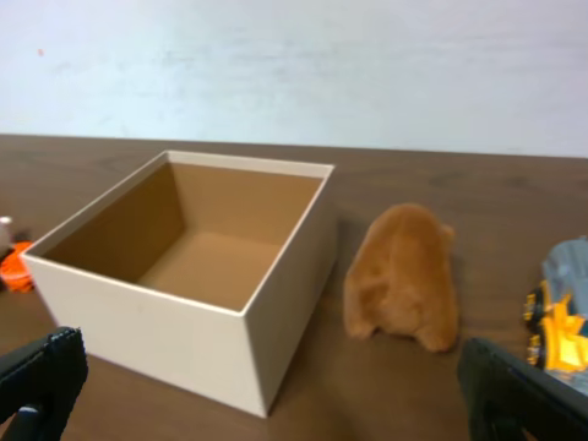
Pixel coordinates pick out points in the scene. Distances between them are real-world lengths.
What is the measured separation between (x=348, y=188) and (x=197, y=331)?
0.342 metres

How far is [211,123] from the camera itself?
68.0 centimetres

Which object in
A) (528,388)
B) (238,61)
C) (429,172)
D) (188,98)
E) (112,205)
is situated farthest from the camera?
(188,98)

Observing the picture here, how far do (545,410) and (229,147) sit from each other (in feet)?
2.128

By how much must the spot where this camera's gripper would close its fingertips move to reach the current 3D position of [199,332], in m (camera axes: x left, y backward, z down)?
(0.050, -0.139, 0.032)

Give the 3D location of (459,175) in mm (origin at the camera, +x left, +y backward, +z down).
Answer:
(-217, -535, -59)

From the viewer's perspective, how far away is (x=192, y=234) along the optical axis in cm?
46.1

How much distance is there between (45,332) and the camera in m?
0.353

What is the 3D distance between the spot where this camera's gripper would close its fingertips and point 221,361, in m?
0.164

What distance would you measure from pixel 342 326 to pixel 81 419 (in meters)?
0.212

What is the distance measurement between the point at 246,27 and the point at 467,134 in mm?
352

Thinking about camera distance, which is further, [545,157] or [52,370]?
[545,157]

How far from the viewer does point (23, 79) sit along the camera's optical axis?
740 millimetres

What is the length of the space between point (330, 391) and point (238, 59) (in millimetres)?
498

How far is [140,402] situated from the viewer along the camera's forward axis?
28.9cm

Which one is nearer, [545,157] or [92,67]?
[545,157]

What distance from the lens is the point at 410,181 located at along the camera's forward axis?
53.4 cm

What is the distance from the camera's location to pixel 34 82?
738 mm

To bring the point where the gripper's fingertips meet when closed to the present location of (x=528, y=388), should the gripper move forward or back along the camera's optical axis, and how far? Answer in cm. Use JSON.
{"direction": "back", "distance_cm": 2.0}

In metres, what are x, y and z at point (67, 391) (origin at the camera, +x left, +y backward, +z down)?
(0.052, -0.088, 0.039)

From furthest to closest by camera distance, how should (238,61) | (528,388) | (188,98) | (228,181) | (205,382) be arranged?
(188,98) > (238,61) > (228,181) > (205,382) > (528,388)

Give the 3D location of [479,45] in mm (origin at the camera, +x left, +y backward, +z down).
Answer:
(-234, -513, -221)

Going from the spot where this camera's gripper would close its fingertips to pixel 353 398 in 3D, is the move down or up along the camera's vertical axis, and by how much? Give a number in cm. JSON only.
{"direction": "down", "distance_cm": 9.1}

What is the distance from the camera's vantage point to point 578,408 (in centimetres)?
6.6

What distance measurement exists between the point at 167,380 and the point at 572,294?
0.920 feet

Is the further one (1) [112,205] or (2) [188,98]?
(2) [188,98]

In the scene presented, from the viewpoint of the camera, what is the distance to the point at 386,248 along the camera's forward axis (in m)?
0.292
